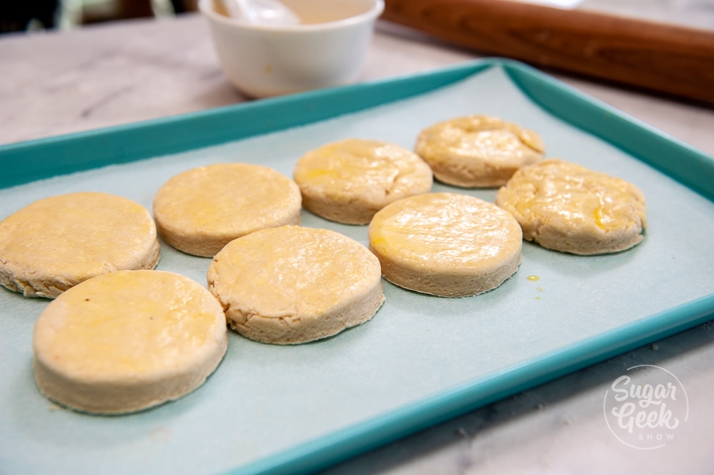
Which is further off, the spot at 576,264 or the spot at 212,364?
the spot at 576,264

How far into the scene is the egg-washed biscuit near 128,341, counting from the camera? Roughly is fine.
28 cm

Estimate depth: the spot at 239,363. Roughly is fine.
30 cm

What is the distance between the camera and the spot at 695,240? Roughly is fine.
36 cm

